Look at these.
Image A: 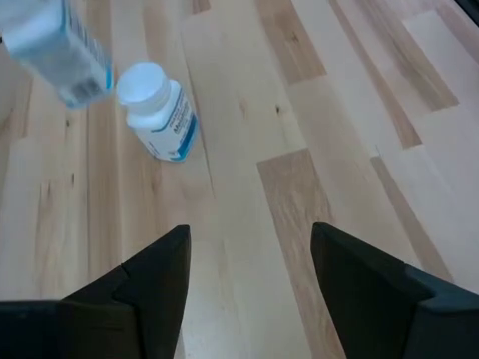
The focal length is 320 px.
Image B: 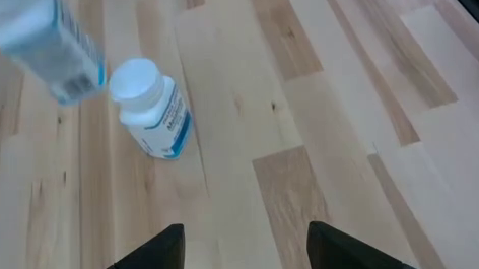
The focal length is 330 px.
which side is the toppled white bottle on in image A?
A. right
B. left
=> B
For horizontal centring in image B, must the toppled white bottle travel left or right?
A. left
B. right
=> B
